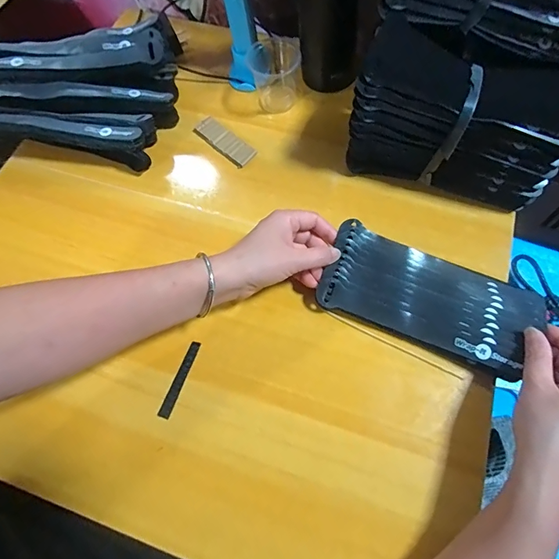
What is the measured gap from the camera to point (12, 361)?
287mm

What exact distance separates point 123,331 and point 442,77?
37.5cm

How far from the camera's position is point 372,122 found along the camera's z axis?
374 millimetres

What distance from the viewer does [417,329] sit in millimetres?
356

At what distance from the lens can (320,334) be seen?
377 millimetres

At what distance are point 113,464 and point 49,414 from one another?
8.3 centimetres

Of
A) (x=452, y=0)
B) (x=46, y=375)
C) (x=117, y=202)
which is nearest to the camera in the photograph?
(x=46, y=375)

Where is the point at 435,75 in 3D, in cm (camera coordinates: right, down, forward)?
(15.3, -20.0, 35.5)

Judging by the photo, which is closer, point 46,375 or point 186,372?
point 46,375

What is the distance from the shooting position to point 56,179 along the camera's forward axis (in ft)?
1.600

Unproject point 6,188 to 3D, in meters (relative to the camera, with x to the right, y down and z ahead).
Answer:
(-0.335, -0.114, 0.489)

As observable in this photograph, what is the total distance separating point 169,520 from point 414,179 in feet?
1.330

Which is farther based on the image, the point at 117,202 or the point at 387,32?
the point at 117,202

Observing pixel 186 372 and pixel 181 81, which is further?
pixel 181 81

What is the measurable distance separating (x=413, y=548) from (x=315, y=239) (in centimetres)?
27.5

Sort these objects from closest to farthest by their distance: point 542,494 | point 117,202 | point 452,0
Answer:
point 542,494
point 452,0
point 117,202

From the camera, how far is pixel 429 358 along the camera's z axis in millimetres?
360

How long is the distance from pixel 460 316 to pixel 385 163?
185 mm

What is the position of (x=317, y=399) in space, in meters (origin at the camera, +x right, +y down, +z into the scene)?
(0.036, 0.109, 0.355)

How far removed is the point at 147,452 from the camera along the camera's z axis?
0.355m

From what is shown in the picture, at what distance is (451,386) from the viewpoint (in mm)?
347

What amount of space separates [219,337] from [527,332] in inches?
11.03

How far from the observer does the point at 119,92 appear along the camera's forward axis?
0.452 metres
